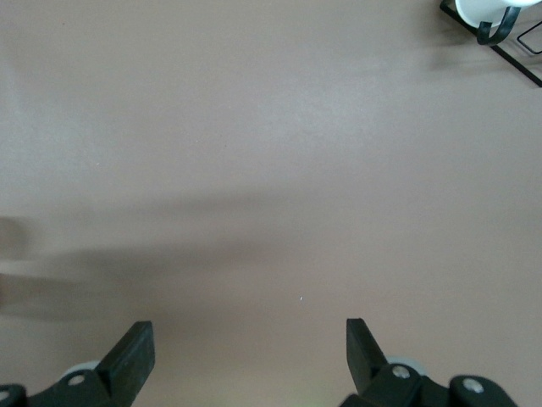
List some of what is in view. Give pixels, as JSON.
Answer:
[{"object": "wire-framed cup", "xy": [494, 16]}]

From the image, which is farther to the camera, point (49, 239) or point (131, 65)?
point (49, 239)

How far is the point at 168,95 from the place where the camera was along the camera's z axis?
21.75 inches

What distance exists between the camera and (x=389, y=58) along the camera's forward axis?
53.8 cm

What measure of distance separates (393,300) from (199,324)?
0.375m

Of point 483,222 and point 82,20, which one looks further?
point 483,222

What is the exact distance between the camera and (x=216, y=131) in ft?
1.848

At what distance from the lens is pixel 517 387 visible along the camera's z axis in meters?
0.653

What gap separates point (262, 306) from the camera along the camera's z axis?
626mm

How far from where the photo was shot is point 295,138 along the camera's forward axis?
22.22 inches

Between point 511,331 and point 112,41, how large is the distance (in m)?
0.898

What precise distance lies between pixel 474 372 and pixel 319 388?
1.019ft

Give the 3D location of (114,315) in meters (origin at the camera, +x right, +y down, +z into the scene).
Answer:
(-0.308, 0.214, 0.632)

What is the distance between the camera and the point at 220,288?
0.620 metres

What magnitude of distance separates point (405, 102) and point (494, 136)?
0.169 meters

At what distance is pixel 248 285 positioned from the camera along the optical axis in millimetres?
617

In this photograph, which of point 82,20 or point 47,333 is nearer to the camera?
point 82,20

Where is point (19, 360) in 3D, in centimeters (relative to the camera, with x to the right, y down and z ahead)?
(-50.9, 31.2, 65.2)
